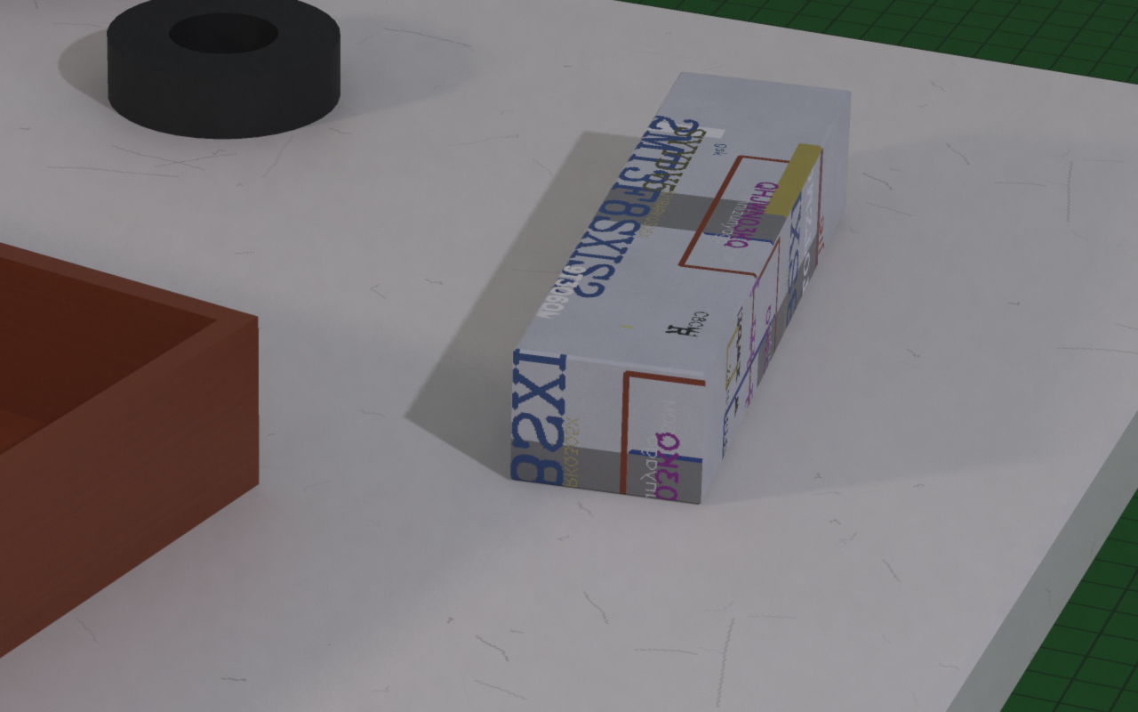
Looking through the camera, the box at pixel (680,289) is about 4.1 feet away.
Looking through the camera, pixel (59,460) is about 3.8 feet away.
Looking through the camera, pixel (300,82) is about 4.7 feet away.
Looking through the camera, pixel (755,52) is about 4.9 feet away.
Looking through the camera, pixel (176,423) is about 3.9 feet away.
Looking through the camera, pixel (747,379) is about 4.2 feet away.
